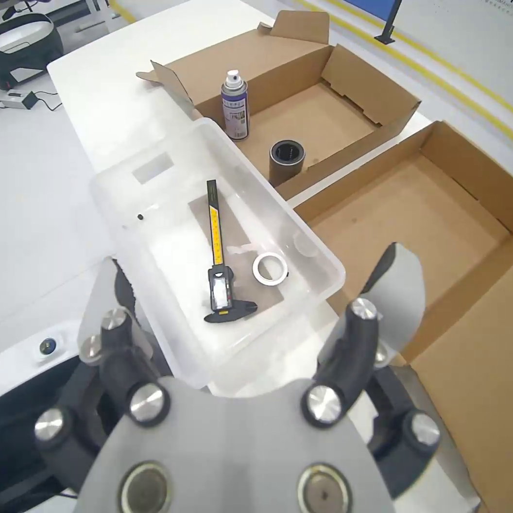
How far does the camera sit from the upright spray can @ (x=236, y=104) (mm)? 370mm
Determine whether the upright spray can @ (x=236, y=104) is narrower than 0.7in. nope
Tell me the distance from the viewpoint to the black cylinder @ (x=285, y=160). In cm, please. 36.0cm
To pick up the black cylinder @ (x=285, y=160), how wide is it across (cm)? 4.8cm
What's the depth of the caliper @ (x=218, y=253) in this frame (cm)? 34.8cm
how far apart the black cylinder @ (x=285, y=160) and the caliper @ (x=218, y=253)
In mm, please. 178mm
